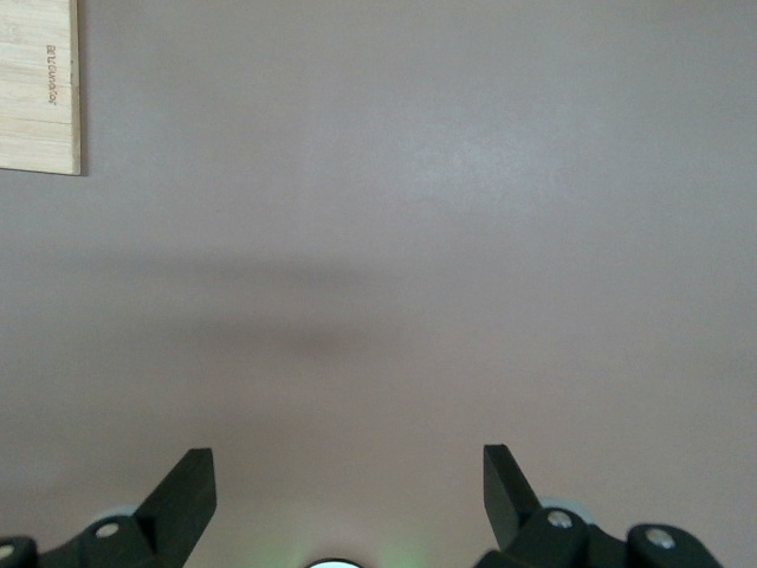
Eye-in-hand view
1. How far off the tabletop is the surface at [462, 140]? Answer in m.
0.000 m.
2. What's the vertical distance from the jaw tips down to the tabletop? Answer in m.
0.462 m.
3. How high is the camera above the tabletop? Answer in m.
0.613 m.
